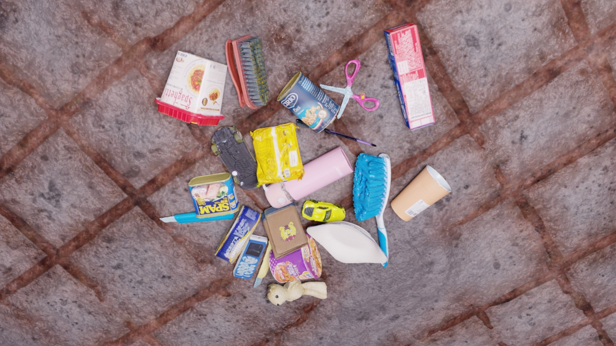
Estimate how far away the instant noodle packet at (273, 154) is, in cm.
94.5
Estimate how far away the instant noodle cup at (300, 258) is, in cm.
105.5
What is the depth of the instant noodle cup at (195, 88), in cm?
87.3
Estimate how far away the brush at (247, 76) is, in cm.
89.4
